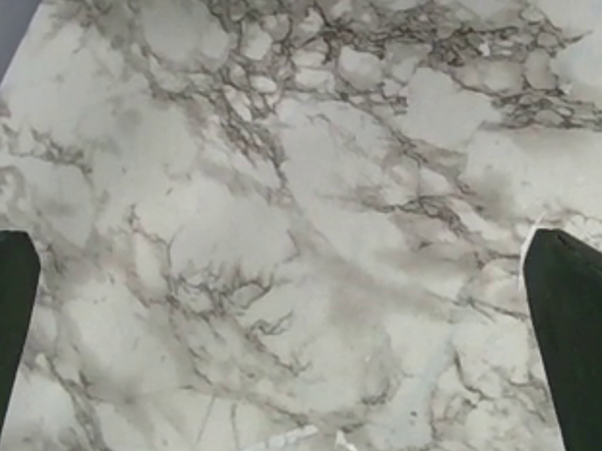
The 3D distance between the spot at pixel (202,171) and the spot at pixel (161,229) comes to 2 in.
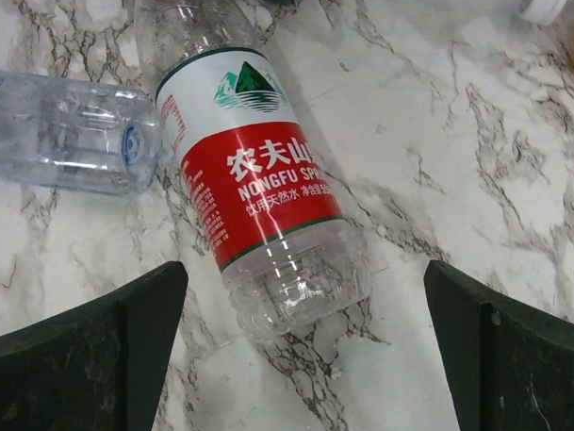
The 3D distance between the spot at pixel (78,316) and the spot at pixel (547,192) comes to 9 in.
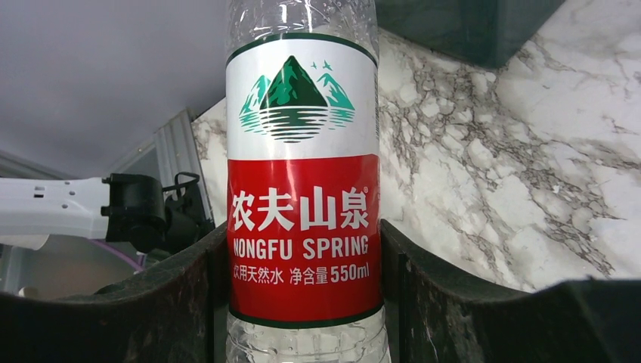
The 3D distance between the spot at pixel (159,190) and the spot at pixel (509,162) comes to 17 in.
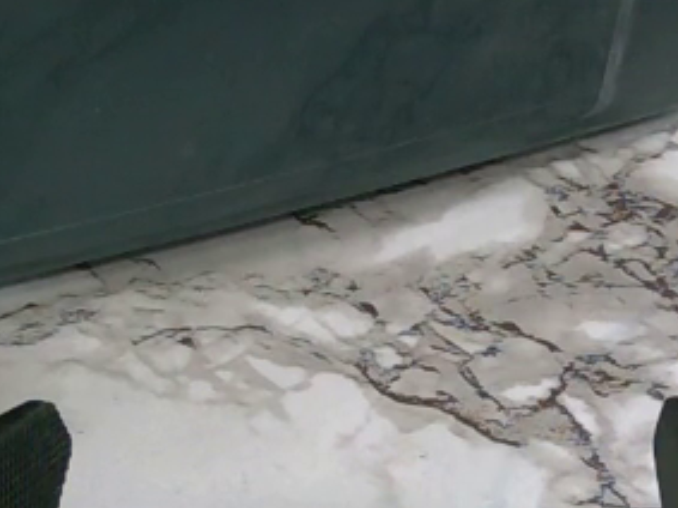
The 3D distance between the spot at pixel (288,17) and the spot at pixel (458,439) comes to 4 in.
